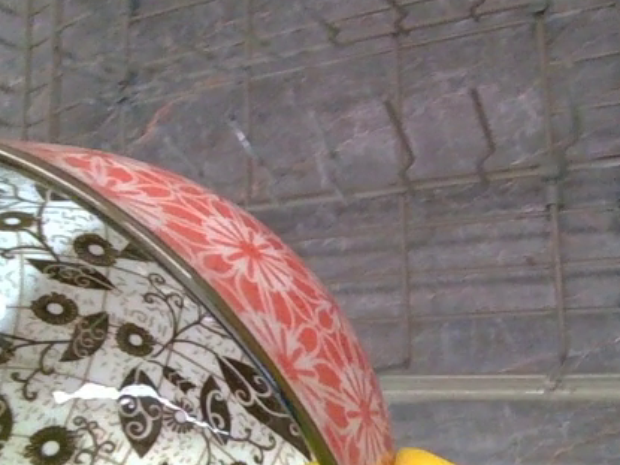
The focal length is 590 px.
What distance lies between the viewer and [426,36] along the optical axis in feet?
1.31

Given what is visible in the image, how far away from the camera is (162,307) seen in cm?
13.0

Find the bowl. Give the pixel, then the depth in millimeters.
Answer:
(91, 344), 140 millimeters

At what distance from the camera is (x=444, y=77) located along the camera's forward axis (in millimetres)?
390

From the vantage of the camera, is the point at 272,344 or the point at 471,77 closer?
the point at 272,344

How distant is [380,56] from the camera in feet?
1.36

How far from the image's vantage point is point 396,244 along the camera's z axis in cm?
38.5

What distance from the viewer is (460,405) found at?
347mm

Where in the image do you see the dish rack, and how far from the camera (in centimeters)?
[555,385], 18.5 centimeters

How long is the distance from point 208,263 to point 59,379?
9.5 cm

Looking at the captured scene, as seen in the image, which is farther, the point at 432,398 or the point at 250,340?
the point at 432,398

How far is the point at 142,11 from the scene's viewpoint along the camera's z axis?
0.52 metres

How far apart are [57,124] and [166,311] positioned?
18.51 inches

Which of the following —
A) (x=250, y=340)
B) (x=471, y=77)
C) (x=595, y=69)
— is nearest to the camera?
(x=250, y=340)

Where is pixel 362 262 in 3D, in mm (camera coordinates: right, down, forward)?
(36, 20, 394)

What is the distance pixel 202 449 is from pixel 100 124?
441 millimetres

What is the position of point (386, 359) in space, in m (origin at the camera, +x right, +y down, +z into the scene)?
(0.050, 0.083, 0.374)

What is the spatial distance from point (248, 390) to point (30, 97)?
0.53 meters

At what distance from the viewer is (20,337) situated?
5.45 inches
